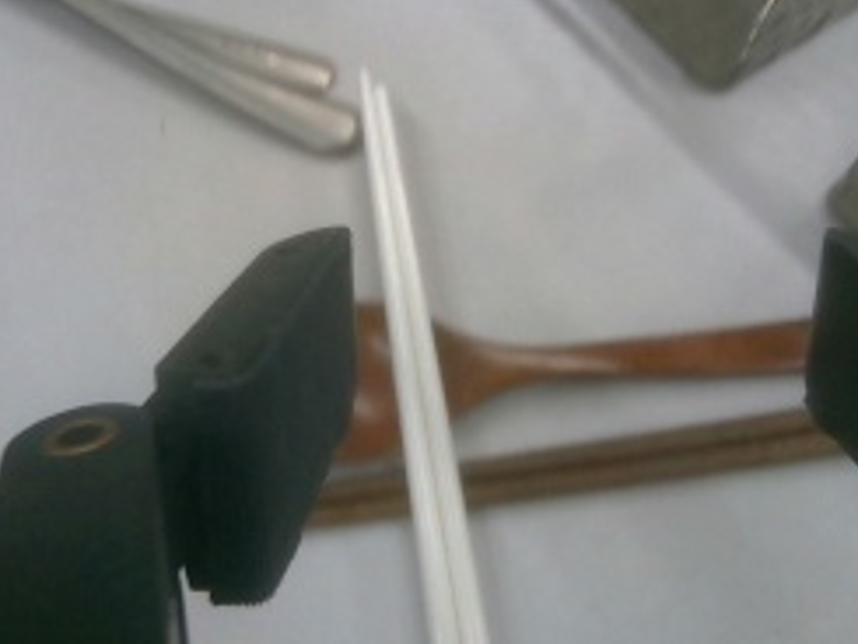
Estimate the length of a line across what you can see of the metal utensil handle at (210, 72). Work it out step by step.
Physical size ≈ 10.6 cm
Edge pixels: (65, 5), (356, 141)
Size in the image = √((356 − 65)² + (141 − 5)²) = 321 px
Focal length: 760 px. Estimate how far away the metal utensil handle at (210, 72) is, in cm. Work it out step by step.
Depth = focal length × physical size / size in the image = 760 × 10.6 / 321 = 25.1 cm
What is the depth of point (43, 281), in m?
0.207
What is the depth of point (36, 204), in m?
0.218
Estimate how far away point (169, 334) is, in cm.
20.4
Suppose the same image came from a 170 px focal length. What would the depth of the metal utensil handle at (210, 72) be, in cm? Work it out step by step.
Depth = focal length × physical size / size in the image = 170 × 10.6 / 321 = 5.6 cm
